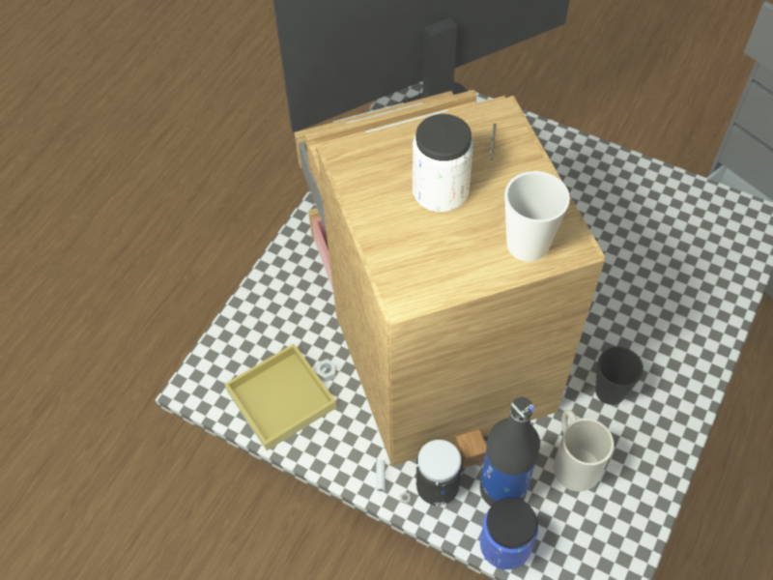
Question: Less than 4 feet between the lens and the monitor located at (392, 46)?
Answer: No.

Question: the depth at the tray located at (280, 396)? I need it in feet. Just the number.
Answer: 5.4

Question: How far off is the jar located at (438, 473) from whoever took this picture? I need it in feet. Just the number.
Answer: 4.8

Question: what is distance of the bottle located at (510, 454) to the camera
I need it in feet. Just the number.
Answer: 4.5

